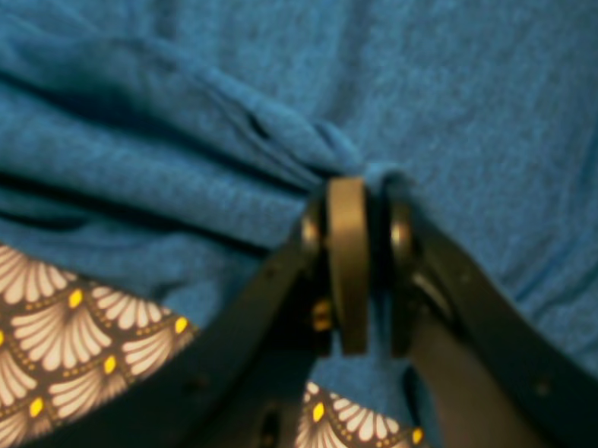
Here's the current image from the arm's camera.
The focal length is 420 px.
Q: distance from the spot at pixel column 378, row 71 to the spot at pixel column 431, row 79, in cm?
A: Around 2.2 cm, point to point.
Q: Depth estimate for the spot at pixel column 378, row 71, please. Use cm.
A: Maybe 16.5 cm.
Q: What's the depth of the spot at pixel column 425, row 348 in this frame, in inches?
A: I'd say 3.3 in.
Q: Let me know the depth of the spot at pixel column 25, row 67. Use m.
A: The depth is 0.159 m.
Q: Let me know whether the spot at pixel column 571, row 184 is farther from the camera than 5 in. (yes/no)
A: yes
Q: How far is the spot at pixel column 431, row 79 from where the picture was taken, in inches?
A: About 6.4 in.
